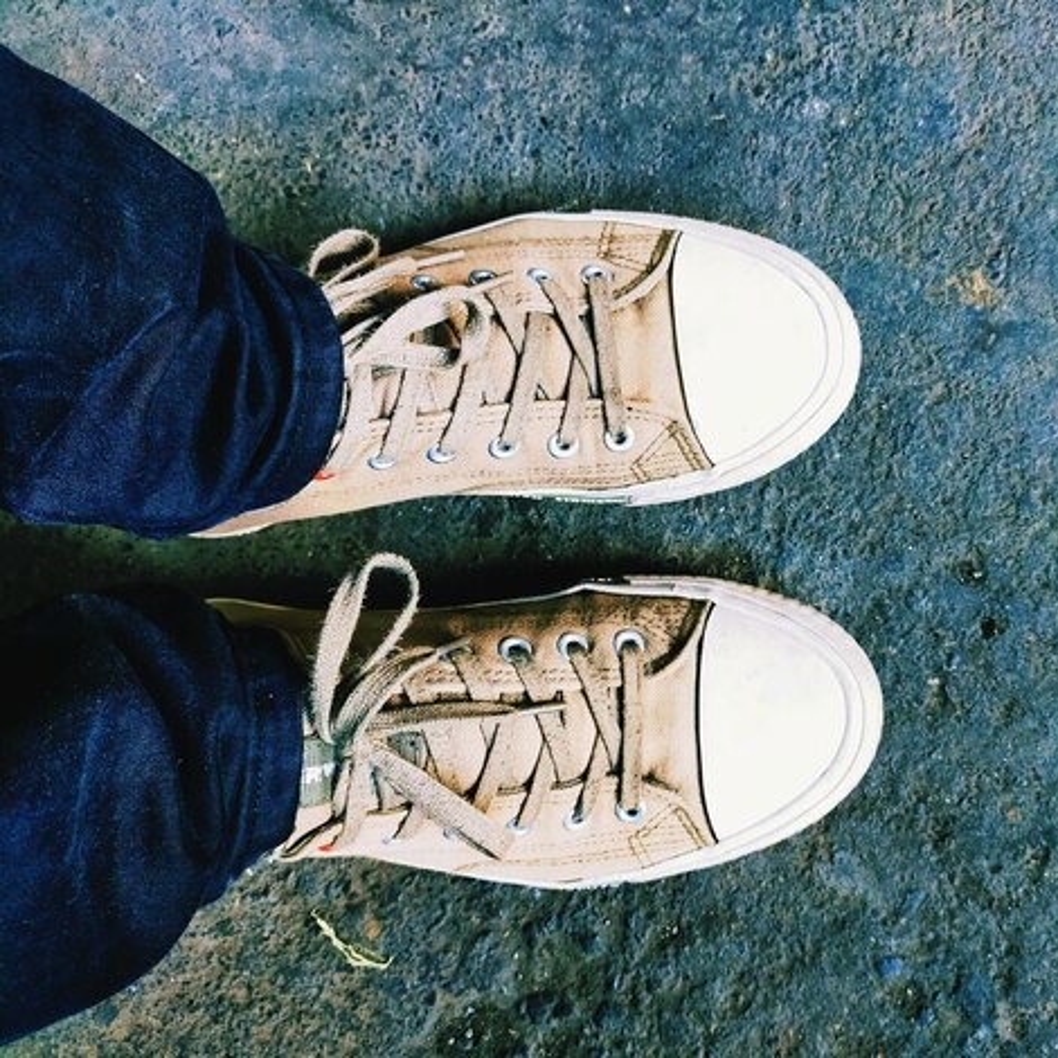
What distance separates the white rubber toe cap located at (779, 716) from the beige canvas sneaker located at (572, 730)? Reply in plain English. 3.0 inches
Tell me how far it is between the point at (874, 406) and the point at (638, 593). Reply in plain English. Just about 4.5 inches.
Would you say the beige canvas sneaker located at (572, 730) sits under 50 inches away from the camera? yes
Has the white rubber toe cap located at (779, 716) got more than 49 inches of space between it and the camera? no
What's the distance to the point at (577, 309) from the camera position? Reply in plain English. About 25.2 inches from the camera.
